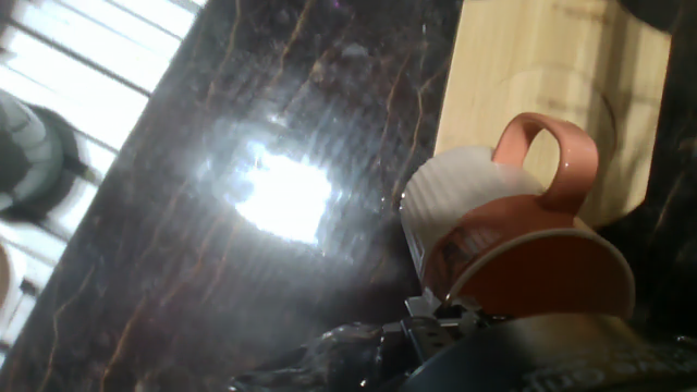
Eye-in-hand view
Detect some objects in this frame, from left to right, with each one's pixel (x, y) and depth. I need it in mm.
- white slatted rack: [96, 64], 341 mm
- wooden cutting board: [590, 64], 347 mm

